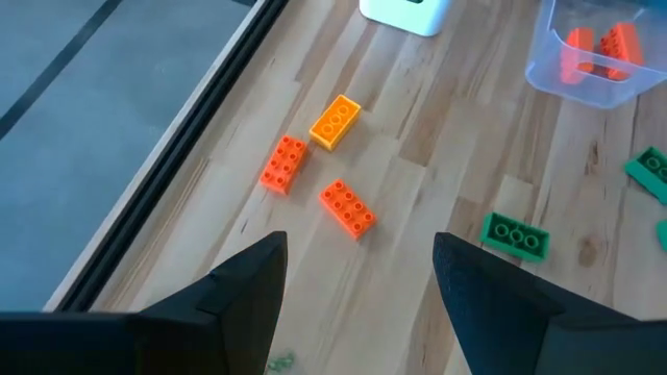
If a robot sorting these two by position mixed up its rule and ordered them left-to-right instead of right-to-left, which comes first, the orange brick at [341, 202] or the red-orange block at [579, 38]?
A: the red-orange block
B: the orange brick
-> B
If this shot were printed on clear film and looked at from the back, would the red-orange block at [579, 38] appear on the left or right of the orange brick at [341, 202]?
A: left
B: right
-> A
